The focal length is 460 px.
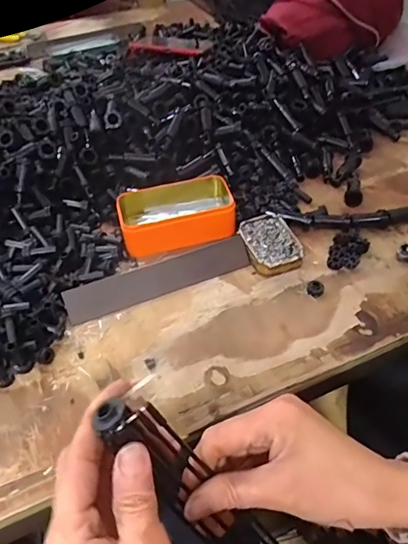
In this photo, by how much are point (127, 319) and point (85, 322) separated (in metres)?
0.05

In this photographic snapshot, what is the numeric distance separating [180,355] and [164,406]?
2.43 inches

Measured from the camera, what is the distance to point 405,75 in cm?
77.6

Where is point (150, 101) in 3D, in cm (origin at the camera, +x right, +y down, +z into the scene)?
(-7.9, -25.3, 68.6)

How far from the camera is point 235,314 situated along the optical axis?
51.1 cm

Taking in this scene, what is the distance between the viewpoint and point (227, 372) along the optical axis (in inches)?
18.11

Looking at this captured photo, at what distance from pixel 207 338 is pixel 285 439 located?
0.23 metres

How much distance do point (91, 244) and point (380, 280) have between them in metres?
0.35

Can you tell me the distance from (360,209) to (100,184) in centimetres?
35.5

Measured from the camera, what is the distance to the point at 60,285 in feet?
1.71

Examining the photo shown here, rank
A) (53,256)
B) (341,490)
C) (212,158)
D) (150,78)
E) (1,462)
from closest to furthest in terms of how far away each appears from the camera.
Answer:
(341,490), (1,462), (53,256), (212,158), (150,78)

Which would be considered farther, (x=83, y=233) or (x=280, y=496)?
(x=83, y=233)

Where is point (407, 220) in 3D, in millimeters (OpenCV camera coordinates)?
(258, -66, 573)

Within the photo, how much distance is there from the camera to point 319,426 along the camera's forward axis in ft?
0.91

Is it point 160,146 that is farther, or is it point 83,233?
point 160,146

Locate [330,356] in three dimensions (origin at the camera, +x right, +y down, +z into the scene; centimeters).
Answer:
(13.0, 8.7, 46.3)

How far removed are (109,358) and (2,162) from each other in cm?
30.4

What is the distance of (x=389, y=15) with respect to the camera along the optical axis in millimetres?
818

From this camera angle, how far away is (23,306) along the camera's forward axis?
487 mm

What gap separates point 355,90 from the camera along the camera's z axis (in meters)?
0.70

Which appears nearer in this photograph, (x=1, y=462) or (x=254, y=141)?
(x=1, y=462)

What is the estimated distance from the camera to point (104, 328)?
1.661 feet

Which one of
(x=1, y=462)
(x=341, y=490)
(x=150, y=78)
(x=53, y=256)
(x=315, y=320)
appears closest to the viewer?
(x=341, y=490)
